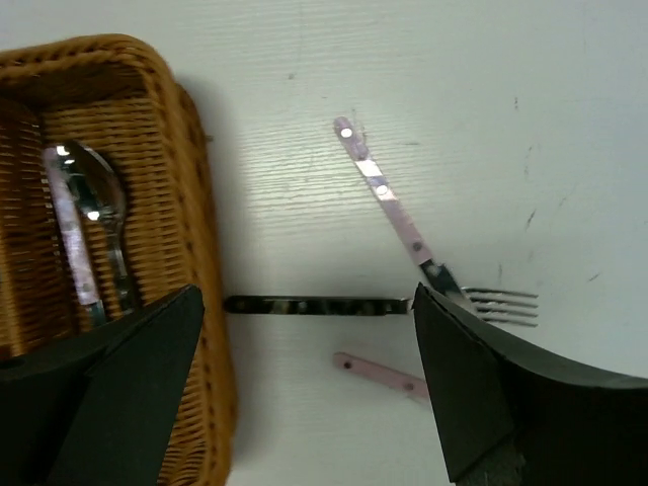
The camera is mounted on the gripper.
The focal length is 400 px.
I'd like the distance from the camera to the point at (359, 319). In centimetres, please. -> Approx. 29.0 centimetres
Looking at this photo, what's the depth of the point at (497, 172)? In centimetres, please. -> Approx. 27.5 centimetres
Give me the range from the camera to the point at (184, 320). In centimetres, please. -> Approx. 12.8 centimetres
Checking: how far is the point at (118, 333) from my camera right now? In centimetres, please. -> Approx. 9.4 centimetres
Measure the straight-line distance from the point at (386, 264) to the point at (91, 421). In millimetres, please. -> Approx. 228 millimetres
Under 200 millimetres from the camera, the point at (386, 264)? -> No
